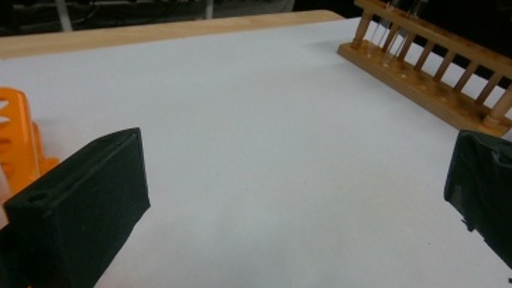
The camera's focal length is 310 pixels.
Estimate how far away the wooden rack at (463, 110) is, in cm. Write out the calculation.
True span ~ 21.2 cm
Edges: (356, 37), (511, 105)
Span in the image = sqrt((511 - 356)**2 + (105 - 37)**2) = 169 px
Depth = focal length * true span / span in the image = 310 * 21.2 / 169 = 38.9 cm
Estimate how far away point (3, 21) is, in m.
1.314
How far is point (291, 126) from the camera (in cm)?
31.5
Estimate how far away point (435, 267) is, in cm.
21.8
